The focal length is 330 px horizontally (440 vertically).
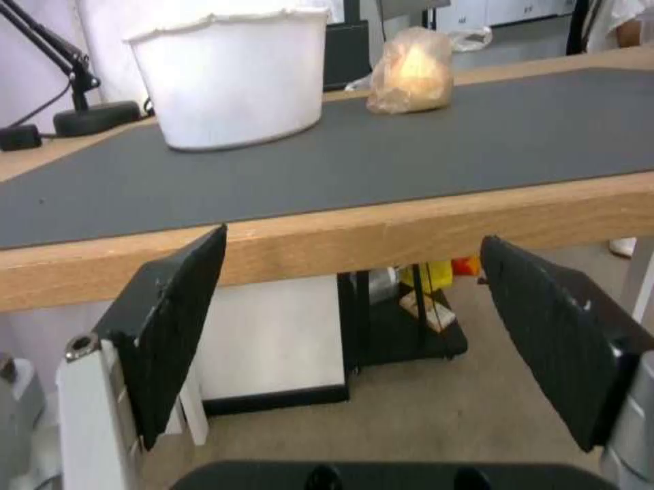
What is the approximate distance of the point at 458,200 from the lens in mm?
199

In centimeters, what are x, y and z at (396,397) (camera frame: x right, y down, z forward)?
(23.7, 38.3, 111.4)

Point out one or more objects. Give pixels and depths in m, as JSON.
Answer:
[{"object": "bowl", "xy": [232, 82], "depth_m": 0.328}]

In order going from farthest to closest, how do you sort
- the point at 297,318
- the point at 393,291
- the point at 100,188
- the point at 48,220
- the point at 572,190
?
the point at 393,291, the point at 297,318, the point at 100,188, the point at 48,220, the point at 572,190

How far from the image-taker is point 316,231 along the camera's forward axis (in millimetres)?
188

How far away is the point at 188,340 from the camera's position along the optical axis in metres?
0.10

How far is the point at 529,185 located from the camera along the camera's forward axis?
0.20 m

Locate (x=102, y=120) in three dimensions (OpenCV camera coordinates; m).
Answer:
(-0.416, -0.174, 0.611)

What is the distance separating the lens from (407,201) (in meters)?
0.20

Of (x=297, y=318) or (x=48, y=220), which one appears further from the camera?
(x=297, y=318)

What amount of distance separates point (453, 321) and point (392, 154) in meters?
1.09

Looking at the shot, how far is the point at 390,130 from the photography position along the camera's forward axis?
34.9 cm

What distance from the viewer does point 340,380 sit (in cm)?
112.4

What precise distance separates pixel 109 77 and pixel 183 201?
2.442 feet

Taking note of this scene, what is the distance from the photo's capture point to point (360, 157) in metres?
0.29

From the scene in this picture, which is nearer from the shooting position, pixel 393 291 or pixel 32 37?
pixel 32 37

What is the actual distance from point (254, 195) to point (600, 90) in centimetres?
42.2

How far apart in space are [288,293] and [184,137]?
709mm
